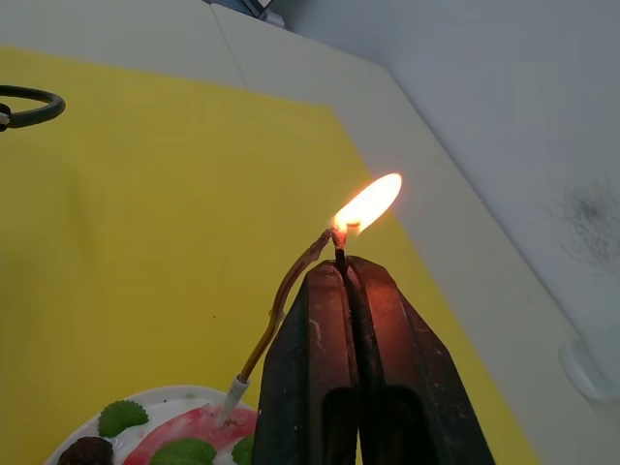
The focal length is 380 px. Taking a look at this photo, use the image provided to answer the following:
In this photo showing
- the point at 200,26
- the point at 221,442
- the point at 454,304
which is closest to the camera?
the point at 221,442

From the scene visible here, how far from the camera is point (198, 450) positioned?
133 mm

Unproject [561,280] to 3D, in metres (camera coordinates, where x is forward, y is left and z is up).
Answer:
(0.539, -0.360, -0.074)

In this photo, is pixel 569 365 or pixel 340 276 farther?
pixel 569 365

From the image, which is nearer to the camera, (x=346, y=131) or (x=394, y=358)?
(x=394, y=358)

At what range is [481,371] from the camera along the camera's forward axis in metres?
0.341

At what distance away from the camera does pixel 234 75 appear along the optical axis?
45.1 cm

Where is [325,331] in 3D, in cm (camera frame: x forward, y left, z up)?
(6.6, -0.3, -1.8)

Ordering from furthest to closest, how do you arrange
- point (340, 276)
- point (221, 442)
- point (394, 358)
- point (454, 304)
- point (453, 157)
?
point (453, 157) → point (454, 304) → point (221, 442) → point (340, 276) → point (394, 358)

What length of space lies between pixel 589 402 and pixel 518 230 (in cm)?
24.9

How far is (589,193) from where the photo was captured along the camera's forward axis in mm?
515

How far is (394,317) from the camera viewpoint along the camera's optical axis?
2.79 inches

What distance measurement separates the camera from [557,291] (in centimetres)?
54.2

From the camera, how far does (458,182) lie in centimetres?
61.6

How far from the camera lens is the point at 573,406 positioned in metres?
0.410

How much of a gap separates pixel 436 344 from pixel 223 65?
45.7cm

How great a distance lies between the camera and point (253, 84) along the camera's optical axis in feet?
1.506

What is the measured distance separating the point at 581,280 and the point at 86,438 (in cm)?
59.5

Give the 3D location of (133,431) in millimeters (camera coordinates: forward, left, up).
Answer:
(162, 77, -88)

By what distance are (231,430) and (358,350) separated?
0.106 meters

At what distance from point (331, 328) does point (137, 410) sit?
0.477 ft

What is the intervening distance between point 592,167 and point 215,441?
586 millimetres
